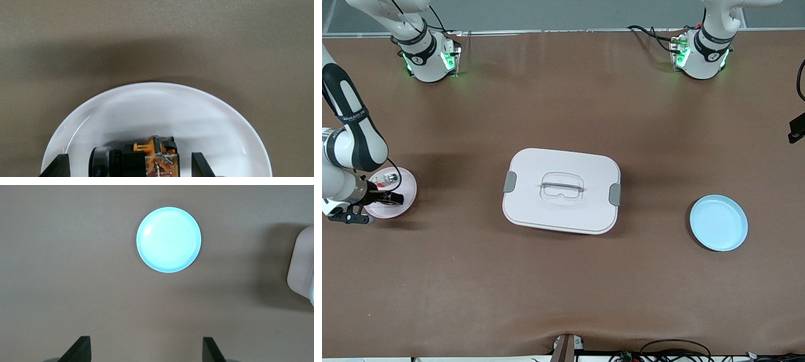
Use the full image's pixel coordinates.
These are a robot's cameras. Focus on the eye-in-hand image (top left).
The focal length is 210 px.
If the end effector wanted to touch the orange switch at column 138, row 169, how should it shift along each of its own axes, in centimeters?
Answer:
right 0.7, then down 0.2, then back 1.5
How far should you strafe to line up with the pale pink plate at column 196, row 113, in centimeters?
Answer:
right 5.2
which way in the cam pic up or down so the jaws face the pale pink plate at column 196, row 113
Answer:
up
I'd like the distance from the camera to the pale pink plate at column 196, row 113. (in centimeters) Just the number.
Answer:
16.2
